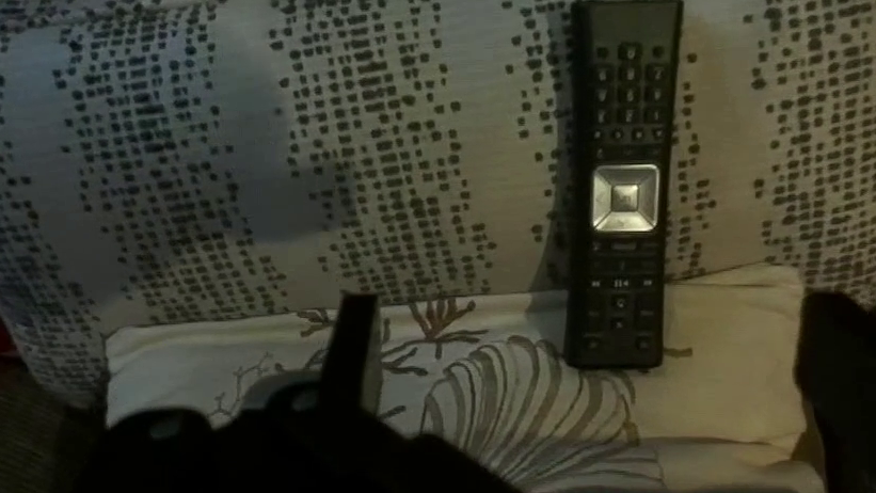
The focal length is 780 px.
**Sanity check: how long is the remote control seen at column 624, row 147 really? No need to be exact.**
Approximately 19 cm.

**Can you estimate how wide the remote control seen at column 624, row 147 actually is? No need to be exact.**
It's about 5 cm across.

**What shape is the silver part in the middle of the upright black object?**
It is roughly square with slightly rounded corners.

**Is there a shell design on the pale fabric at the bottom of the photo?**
Yes, there is.

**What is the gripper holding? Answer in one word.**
Nothing

